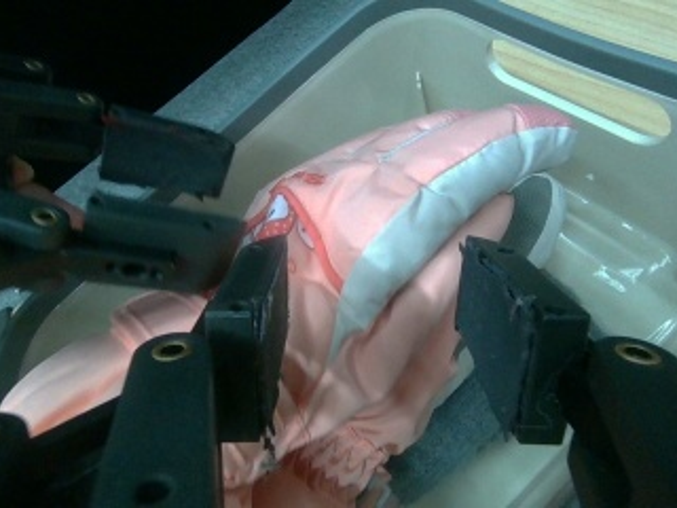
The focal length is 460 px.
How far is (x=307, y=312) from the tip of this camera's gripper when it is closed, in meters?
0.019

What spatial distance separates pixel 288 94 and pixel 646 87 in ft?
0.477

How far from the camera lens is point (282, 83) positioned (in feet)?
0.709

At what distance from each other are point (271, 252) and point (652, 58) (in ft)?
0.495

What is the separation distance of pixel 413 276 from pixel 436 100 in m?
0.168

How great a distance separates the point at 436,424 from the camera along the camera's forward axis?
0.676 ft

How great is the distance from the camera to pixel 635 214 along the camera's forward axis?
21.0 centimetres

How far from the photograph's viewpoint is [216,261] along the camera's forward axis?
4.33 inches

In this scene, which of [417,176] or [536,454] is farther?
[536,454]

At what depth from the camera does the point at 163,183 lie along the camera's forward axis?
6.28 inches

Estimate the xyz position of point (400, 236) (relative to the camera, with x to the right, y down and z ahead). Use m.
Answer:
(0.016, -0.005, 0.117)

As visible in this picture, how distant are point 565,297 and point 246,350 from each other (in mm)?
51

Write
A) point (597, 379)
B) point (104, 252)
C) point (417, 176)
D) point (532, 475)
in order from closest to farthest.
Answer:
point (597, 379), point (104, 252), point (417, 176), point (532, 475)

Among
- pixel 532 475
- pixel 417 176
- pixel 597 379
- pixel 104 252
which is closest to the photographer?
pixel 597 379

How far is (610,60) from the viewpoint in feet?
0.538

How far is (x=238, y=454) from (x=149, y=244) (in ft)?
0.172

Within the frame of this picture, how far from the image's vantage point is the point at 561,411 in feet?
0.241

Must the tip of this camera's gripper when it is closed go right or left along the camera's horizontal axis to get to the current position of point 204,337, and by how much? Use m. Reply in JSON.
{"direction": "left", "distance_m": 0.026}

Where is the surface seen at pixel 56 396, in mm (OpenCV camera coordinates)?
(-70, 36, 112)

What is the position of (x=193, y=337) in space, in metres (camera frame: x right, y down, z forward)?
(-0.021, 0.012, 0.066)

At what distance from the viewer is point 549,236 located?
0.629 feet

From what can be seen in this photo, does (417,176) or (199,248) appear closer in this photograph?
(199,248)

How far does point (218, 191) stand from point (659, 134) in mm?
167

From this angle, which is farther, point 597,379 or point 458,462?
point 458,462

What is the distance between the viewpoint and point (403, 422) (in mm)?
151

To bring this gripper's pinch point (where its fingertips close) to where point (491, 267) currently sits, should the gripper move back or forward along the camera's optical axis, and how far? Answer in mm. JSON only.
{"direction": "back", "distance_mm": 27}

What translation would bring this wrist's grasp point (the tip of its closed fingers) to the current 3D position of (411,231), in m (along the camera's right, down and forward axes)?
(0.012, -0.012, 0.006)
